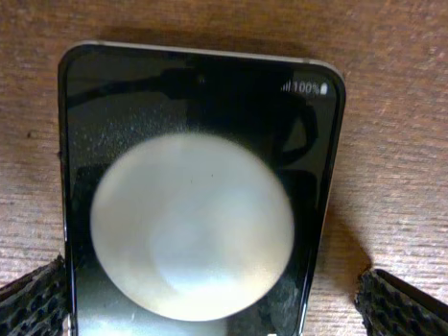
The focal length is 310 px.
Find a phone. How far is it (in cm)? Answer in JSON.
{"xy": [143, 91], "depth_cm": 7.9}
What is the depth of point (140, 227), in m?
0.09
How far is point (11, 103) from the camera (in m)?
0.09
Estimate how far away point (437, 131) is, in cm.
8.7
